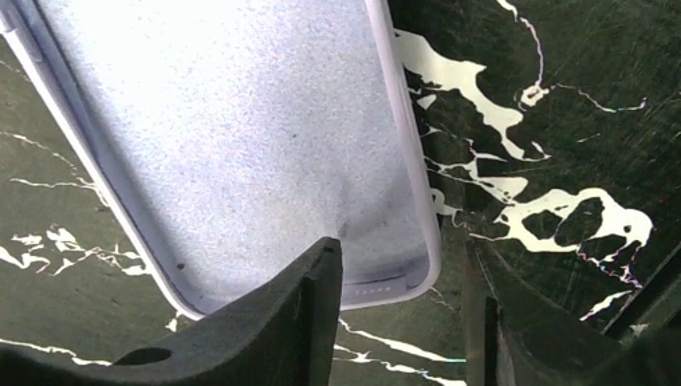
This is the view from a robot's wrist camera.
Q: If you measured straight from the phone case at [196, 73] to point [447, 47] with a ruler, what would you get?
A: About 5.6 centimeters
